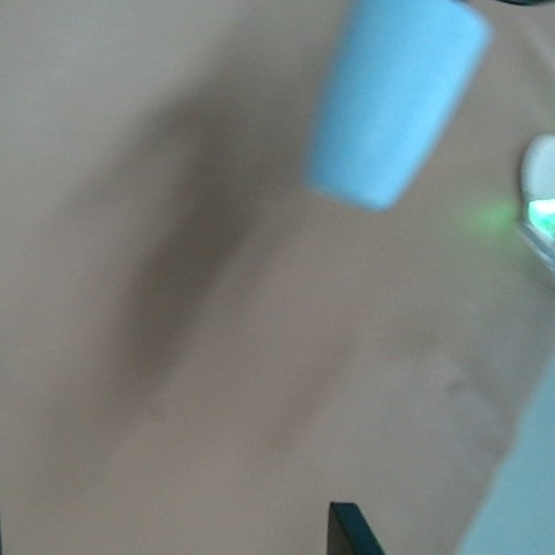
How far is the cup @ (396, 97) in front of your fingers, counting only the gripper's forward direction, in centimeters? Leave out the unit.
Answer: 21.8
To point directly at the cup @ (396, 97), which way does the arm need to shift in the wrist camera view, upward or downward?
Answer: up
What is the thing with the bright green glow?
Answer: It looks like a pale, rounded device with a green light, though only part of it is in view.
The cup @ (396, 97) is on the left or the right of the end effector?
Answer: right
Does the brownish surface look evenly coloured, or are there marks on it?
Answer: It has blurry dark shadowy streaks across it.
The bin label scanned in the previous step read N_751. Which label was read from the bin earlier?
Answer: N_751
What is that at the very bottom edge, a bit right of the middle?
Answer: A dark, angular object, possibly a gripper tip
